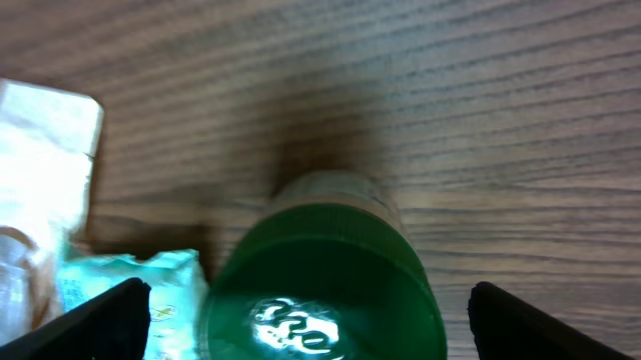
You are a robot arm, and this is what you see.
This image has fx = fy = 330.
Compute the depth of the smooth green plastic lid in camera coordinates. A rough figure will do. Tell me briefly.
I'd say 7 cm.

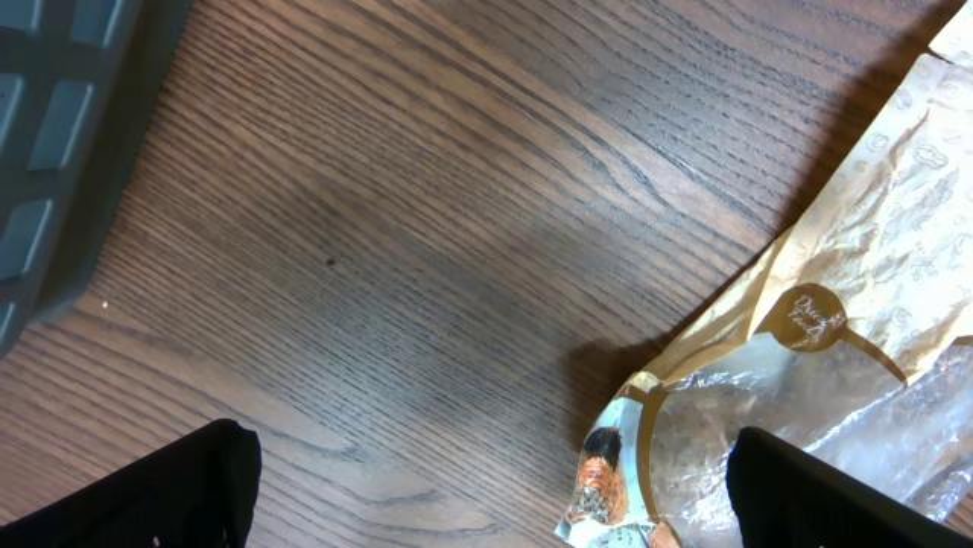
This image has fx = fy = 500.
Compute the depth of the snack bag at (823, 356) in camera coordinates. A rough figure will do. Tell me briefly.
I'd say 16 cm.

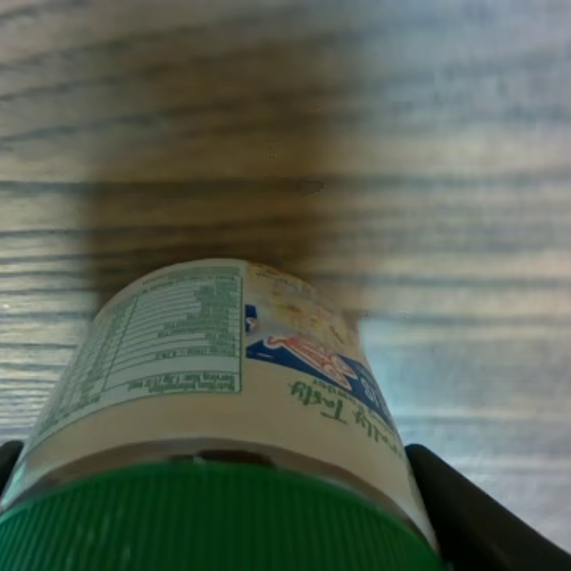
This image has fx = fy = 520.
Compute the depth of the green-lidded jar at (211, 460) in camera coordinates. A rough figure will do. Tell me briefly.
I'd say 6 cm.

